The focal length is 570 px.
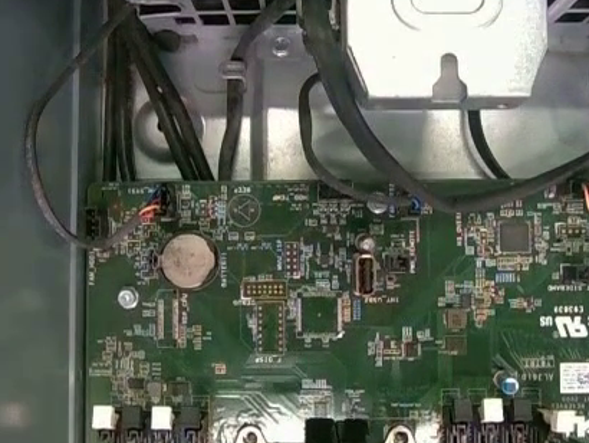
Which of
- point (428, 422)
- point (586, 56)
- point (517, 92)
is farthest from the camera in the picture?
point (586, 56)

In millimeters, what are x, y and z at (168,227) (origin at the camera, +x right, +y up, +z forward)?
(-47, -2, 217)

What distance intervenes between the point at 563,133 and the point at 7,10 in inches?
8.01

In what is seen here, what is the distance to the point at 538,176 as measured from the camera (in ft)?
0.679

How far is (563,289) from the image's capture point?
0.212 meters

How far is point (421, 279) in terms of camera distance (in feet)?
0.700

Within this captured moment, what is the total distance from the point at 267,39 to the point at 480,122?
3.57 inches

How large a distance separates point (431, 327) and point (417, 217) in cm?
4.1

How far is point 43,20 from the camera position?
0.621 feet

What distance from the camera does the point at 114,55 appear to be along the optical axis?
9.20 inches

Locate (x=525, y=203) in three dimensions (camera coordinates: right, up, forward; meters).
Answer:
(0.087, 0.007, 0.214)

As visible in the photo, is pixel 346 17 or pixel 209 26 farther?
pixel 209 26

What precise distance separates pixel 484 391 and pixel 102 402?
0.143 metres

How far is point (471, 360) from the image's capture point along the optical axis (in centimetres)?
21.1

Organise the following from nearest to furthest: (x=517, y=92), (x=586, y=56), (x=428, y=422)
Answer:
(x=517, y=92) → (x=428, y=422) → (x=586, y=56)

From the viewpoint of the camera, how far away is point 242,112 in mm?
233

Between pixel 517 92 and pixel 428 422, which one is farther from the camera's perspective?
pixel 428 422

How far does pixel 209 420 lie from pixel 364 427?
8.3cm

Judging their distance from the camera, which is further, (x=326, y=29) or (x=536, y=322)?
(x=536, y=322)

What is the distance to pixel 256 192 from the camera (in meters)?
0.217

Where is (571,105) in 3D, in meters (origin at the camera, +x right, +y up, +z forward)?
(0.112, 0.047, 0.228)

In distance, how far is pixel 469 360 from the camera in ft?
0.692
